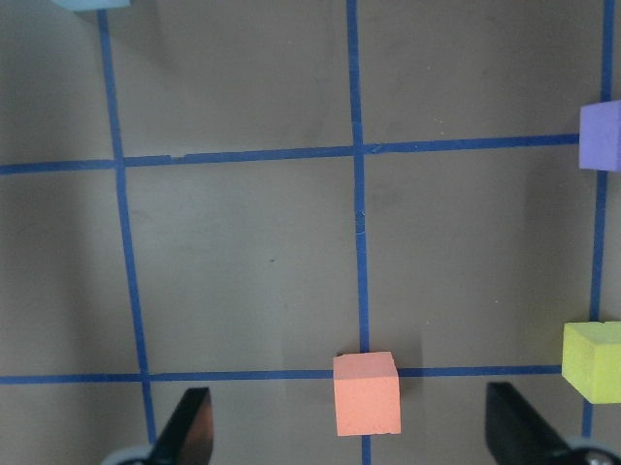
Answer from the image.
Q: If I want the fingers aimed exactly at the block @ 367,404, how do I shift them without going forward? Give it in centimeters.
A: Right: 4 centimeters; down: 13 centimeters.
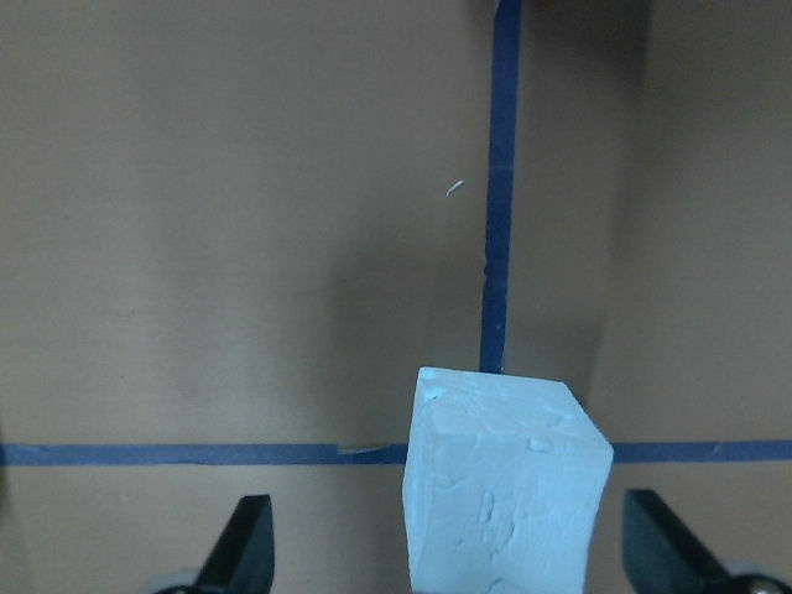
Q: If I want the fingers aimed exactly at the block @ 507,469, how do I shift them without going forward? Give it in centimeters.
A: Right: 2 centimeters; up: 0 centimeters.
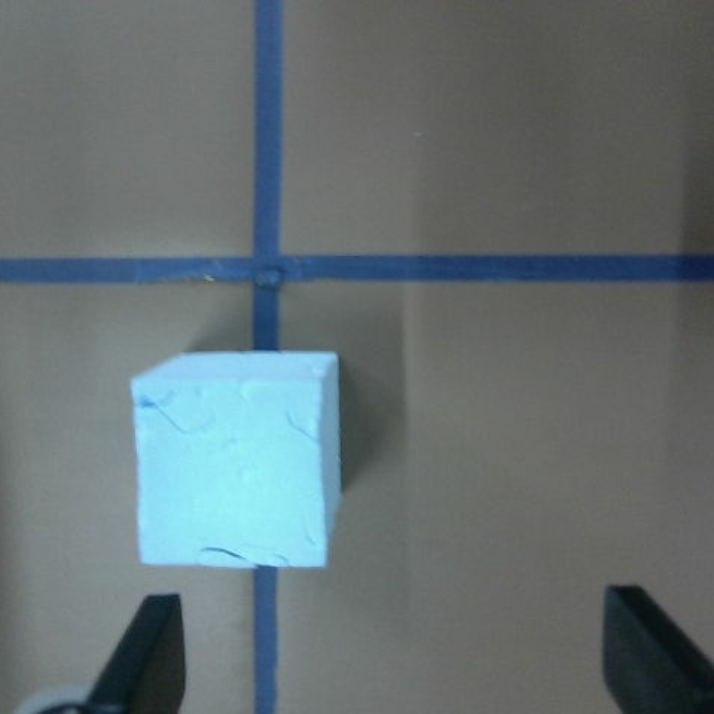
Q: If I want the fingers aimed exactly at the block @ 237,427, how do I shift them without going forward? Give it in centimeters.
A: Left: 4 centimeters; up: 3 centimeters.
